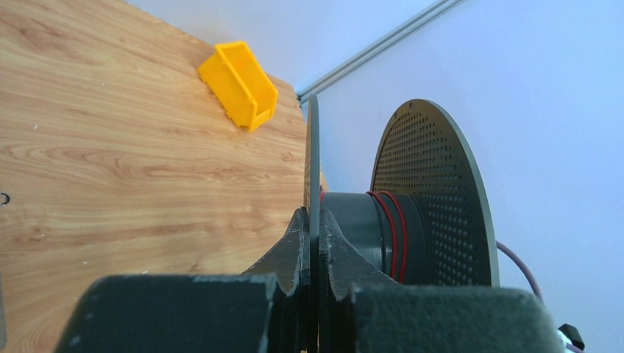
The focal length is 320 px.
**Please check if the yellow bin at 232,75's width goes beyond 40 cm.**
Nope

